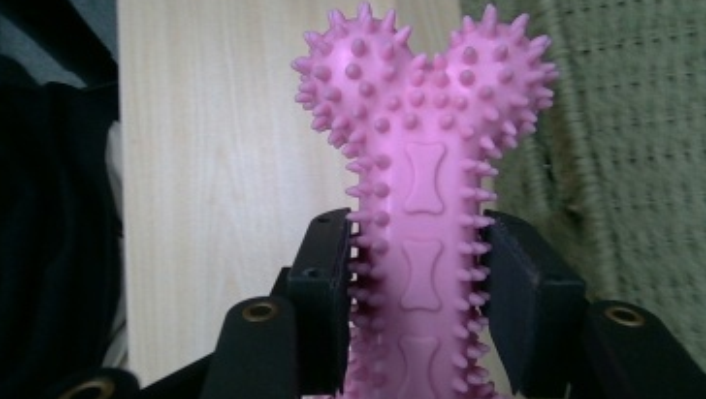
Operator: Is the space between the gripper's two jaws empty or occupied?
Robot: It is occupied by the pink toy.
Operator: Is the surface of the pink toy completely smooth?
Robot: No, it is covered with little spikes and bumps.
Operator: Find the distance between the table at (204, 124) and the camera. Answer in a sentence.
Robot: Its depth is about 29.0 centimetres.
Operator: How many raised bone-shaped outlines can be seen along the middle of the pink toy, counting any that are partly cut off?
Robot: There are three raised bone-shaped outlines.
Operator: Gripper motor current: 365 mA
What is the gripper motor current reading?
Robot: 365 mA
